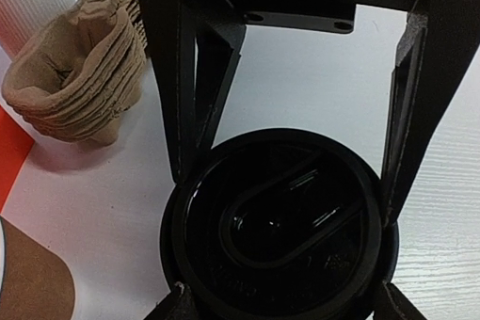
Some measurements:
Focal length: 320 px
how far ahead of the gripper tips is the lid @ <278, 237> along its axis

1.9 cm

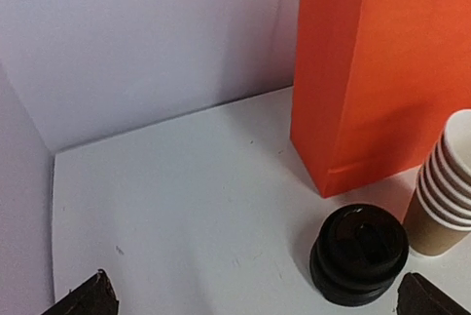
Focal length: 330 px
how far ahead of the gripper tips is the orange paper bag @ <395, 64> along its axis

20.2 cm

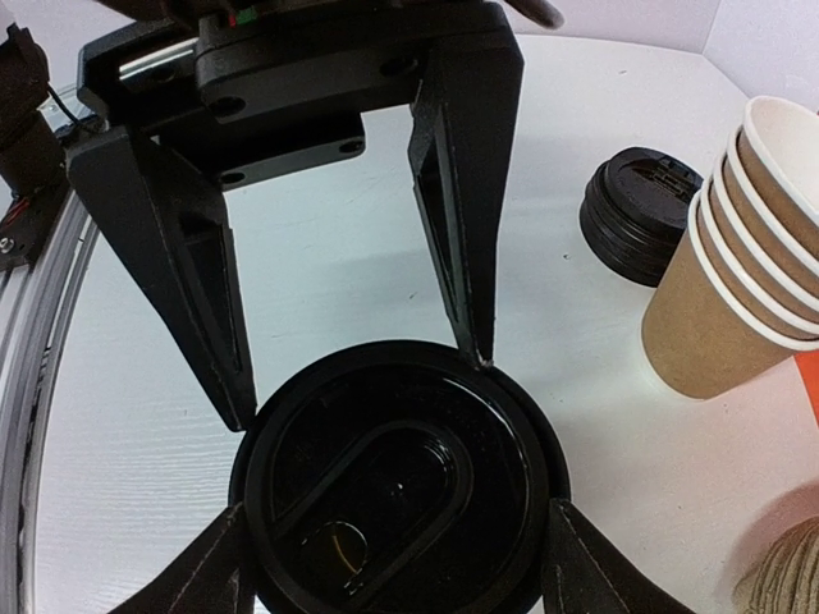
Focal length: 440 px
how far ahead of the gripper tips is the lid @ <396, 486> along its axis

1.2 cm

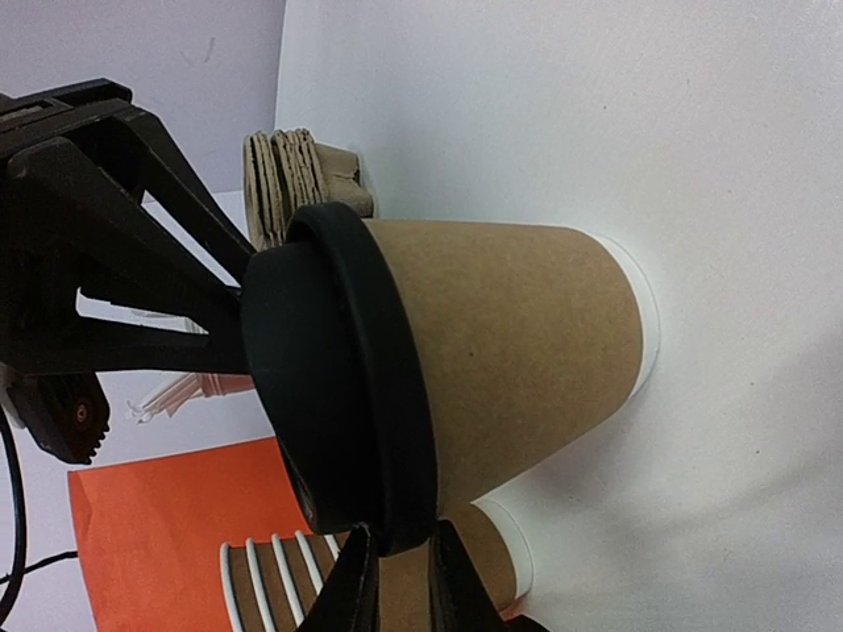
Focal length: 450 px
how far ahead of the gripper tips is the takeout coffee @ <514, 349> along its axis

1.7 cm

